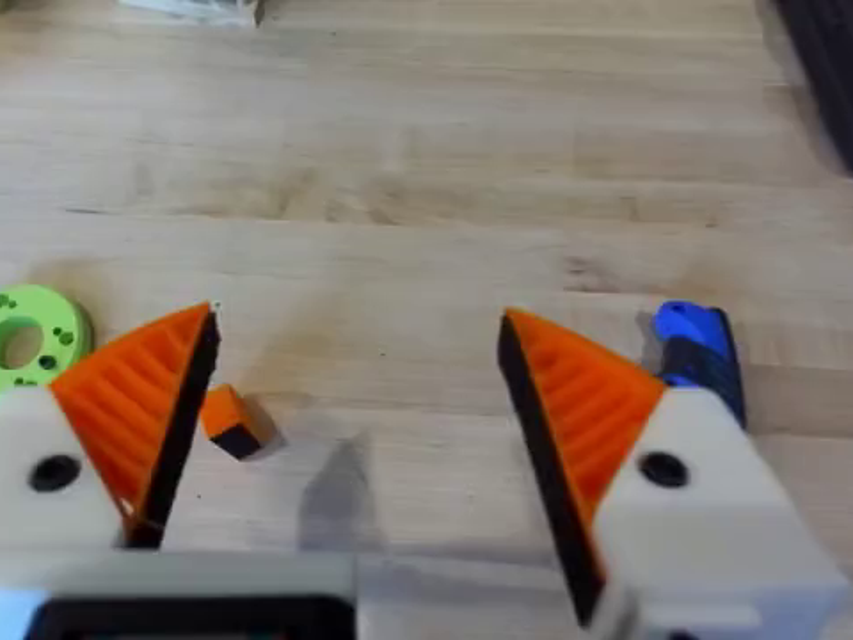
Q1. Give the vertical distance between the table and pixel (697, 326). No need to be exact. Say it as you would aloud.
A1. Four centimetres

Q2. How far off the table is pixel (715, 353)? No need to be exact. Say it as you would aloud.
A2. Four centimetres

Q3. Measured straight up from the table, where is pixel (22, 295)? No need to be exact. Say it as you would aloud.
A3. Two centimetres

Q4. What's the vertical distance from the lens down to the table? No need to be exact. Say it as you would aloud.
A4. Forty-two centimetres

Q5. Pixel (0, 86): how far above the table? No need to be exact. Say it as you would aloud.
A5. Zero centimetres

